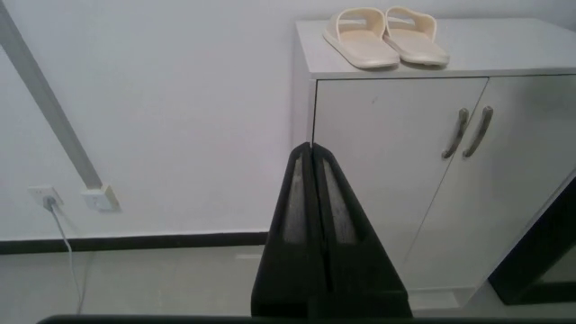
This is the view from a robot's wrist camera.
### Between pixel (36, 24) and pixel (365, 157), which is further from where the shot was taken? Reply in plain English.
Looks like pixel (36, 24).

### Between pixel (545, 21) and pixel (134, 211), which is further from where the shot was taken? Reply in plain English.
Looks like pixel (134, 211).

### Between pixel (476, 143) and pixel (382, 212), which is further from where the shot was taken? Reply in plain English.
Looks like pixel (382, 212).

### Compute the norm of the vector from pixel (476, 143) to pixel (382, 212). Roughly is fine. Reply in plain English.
Roughly 7 inches in a straight line.

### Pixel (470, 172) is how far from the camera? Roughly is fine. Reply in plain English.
19 inches.

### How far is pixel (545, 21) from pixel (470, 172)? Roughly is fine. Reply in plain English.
16 inches or so.

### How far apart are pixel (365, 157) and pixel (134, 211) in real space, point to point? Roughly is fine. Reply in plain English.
Around 26 inches, point to point.

